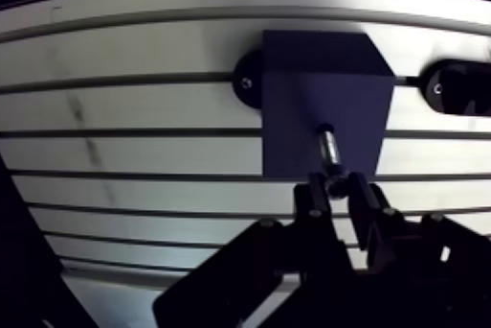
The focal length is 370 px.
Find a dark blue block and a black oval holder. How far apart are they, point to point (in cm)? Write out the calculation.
Dark blue block: pixel (322, 92), depth ≈ 19.8 cm
Black oval holder: pixel (476, 87), depth ≈ 24.4 cm
Gap across the image ≈ 12.8 cm
Depth gap = 24.4 − 19.8 = 4.6 cm
Total distance = √(gap across the image² + depth gap²) = √(12.8² + 4.6²) = 13.6 cm
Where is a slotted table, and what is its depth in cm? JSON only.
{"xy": [106, 150], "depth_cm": 31.3}
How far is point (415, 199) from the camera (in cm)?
34.7
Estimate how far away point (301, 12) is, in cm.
24.4
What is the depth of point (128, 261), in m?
0.417
